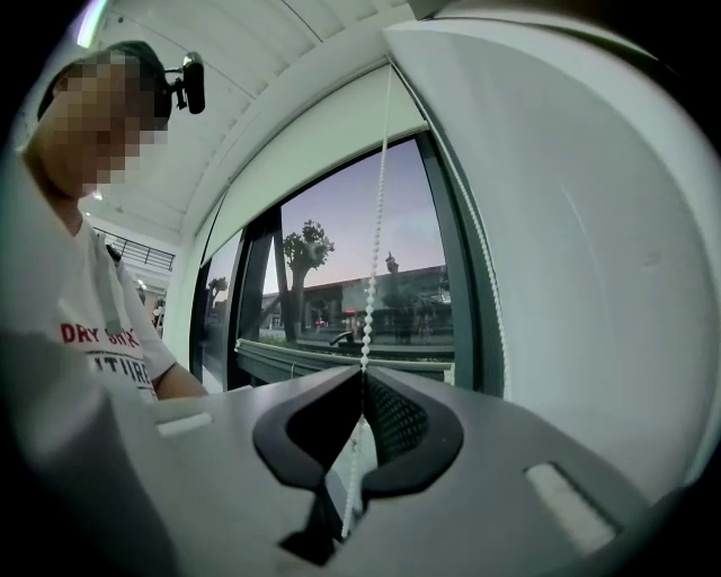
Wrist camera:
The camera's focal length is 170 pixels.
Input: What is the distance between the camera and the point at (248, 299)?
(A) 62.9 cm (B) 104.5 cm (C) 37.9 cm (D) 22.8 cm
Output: (A) 62.9 cm
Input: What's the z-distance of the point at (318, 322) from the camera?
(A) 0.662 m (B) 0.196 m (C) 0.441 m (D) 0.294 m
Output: (C) 0.441 m
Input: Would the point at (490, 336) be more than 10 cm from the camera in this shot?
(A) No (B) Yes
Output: (B) Yes
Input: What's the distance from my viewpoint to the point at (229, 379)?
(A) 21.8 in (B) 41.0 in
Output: (A) 21.8 in
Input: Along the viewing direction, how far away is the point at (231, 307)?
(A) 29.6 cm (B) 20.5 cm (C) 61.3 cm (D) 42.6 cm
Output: (C) 61.3 cm
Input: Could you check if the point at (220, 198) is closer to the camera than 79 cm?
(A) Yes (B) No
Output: (B) No
